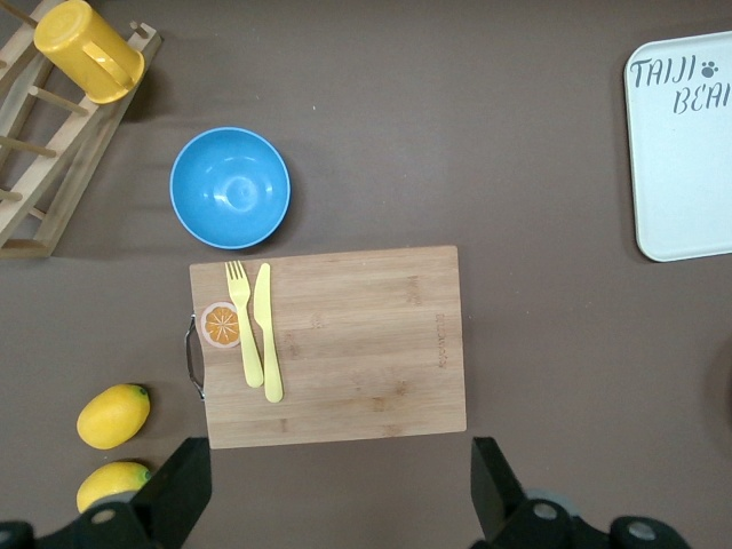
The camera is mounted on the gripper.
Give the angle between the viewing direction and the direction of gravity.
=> about 4 deg
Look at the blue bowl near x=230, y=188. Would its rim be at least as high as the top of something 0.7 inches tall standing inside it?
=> yep
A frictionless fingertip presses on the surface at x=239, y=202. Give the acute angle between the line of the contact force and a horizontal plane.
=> about 88 deg
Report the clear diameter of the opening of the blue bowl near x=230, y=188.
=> about 4.9 inches
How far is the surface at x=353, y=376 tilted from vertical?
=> about 89 deg
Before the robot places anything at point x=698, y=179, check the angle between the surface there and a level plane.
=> about 1 deg
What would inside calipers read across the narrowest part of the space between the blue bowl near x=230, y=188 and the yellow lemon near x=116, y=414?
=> about 7.9 inches
